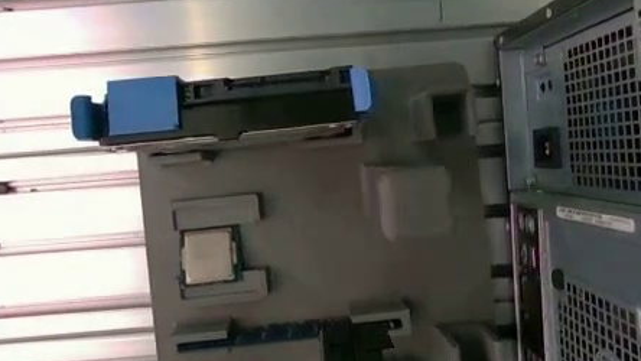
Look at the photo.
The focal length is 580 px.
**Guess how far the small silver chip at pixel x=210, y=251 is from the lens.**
approx. 35.6 cm

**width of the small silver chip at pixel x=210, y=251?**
approx. 3.3 cm

